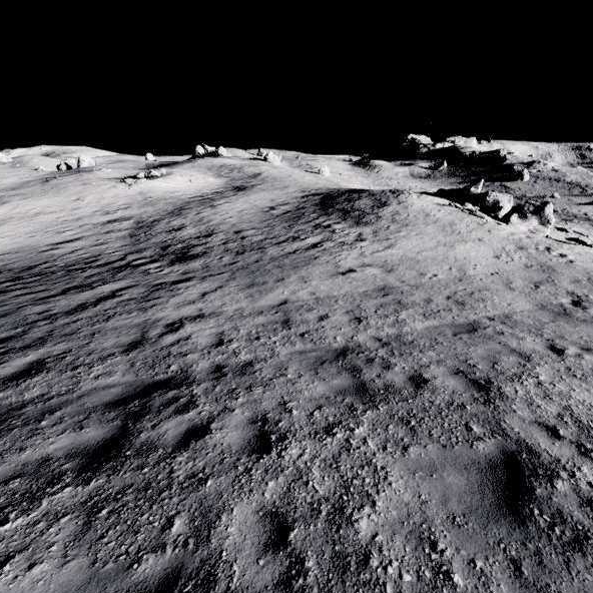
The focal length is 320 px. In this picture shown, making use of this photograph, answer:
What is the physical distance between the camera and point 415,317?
9.93 m

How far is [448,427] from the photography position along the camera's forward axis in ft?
15.5

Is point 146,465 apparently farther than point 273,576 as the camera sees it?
Yes

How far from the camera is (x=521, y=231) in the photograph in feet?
71.3

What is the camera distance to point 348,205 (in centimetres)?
2843

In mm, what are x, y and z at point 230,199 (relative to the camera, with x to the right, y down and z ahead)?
(-7092, -10423, 34739)

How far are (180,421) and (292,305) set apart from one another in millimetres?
6447

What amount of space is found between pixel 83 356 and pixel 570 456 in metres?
9.28

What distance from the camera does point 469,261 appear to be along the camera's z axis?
51.9 ft

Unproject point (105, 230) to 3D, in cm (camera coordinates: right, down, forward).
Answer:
(-1480, -508, 2488)

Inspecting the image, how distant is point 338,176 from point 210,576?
8483 cm

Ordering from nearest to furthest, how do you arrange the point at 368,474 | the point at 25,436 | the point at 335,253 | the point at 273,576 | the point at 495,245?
the point at 273,576
the point at 368,474
the point at 25,436
the point at 335,253
the point at 495,245

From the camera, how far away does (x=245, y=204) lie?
32.1 meters

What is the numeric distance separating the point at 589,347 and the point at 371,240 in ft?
42.0

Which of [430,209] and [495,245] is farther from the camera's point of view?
[430,209]

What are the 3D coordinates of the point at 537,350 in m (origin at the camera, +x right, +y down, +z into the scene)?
(5.70, 1.27, 7.59)

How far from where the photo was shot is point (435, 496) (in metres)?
3.54

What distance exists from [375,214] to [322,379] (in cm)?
2126

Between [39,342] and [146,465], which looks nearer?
[146,465]

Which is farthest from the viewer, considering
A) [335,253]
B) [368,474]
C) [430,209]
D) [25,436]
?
[430,209]

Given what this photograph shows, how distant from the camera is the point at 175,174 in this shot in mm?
43460

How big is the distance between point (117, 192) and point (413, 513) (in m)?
40.8

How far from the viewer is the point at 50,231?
24720 mm
